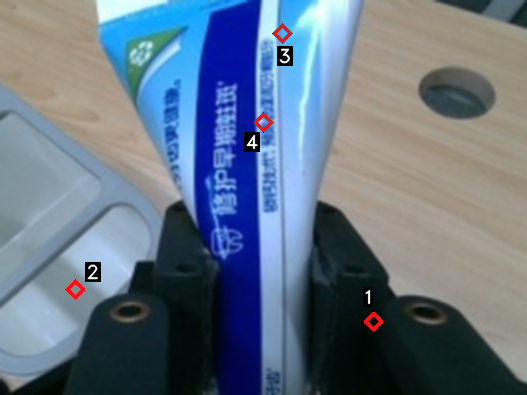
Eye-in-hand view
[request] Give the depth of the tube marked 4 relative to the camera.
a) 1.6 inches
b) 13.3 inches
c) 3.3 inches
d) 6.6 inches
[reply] c) 3.3 inches
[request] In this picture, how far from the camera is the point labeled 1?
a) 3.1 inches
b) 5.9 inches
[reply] a) 3.1 inches
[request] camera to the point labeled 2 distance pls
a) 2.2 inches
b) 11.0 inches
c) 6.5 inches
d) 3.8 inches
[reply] c) 6.5 inches
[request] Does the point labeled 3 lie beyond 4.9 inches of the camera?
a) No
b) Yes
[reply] a) No
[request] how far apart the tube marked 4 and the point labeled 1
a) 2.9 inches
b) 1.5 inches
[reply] b) 1.5 inches
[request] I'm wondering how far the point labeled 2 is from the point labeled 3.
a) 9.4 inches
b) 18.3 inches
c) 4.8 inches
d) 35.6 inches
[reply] c) 4.8 inches
